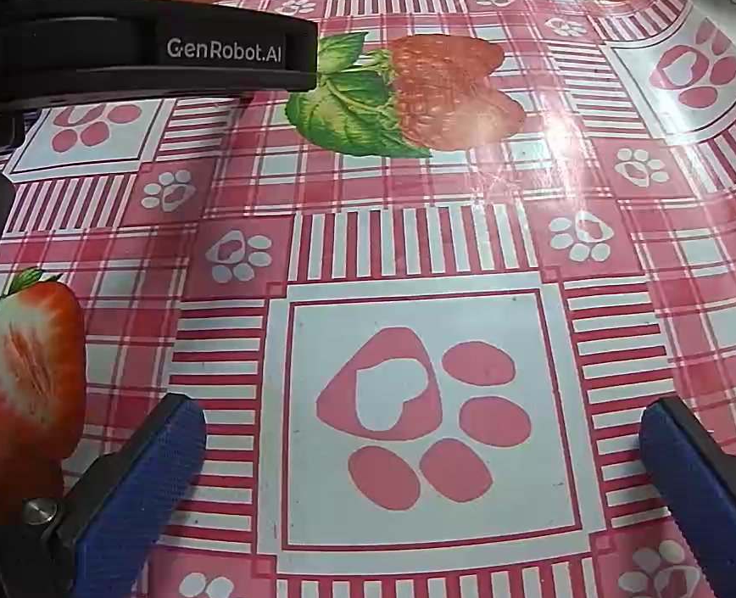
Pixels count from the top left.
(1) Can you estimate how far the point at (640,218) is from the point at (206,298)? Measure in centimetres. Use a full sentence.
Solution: The actual distance between the point at (206,298) and the point at (640,218) is close to 12.3 cm.
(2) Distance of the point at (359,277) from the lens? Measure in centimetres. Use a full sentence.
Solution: The point at (359,277) appears at a camera distance of 13.3 cm.
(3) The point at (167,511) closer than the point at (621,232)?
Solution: yep
